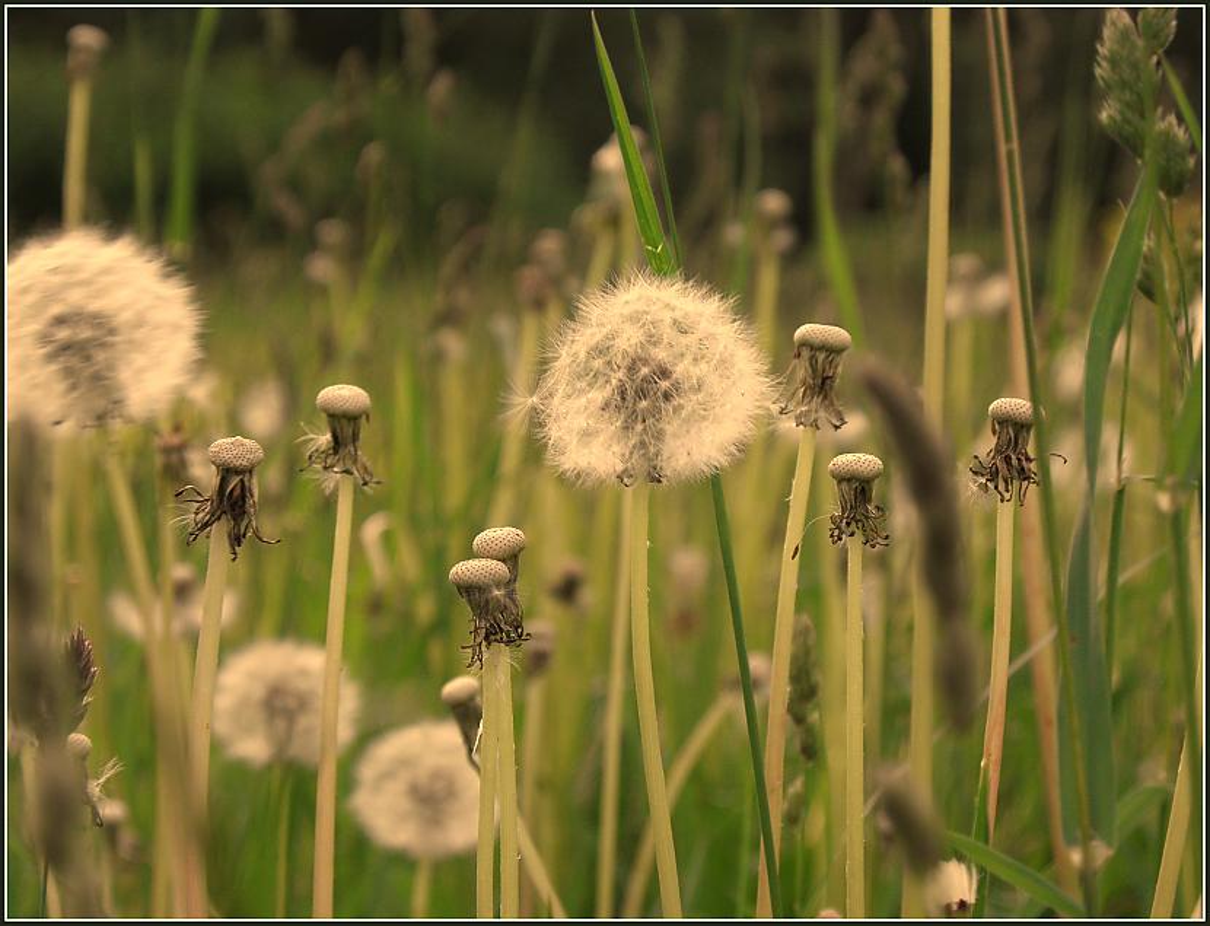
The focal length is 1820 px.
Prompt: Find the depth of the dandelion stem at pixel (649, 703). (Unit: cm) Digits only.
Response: 33.8

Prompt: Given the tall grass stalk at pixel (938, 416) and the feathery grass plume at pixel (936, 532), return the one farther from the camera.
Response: tall grass stalk

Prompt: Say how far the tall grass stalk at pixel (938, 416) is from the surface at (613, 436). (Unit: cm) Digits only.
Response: 6.8

